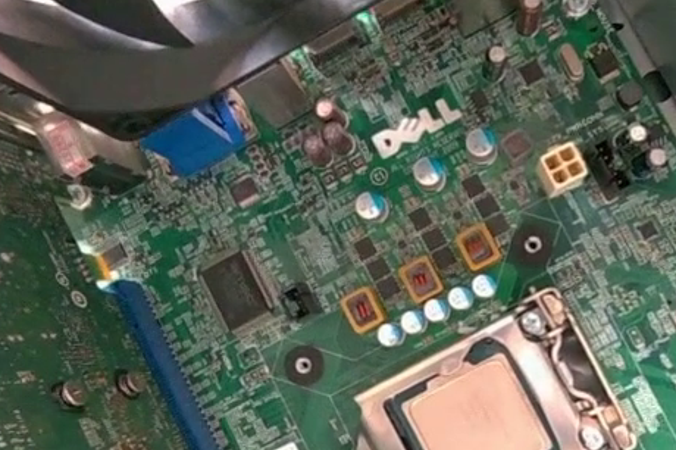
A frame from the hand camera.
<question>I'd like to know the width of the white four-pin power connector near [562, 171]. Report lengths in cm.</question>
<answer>I'd put it at 1.2 centimeters.</answer>
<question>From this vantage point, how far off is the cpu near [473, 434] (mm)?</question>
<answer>160 millimeters, roughly.</answer>
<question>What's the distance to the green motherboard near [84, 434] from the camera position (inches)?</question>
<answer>Maybe 5.0 inches.</answer>
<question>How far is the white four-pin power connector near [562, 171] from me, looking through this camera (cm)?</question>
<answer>About 15.5 centimeters from the camera.</answer>
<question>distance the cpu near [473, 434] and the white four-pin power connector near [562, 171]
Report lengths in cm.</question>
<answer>~7.5 centimeters</answer>
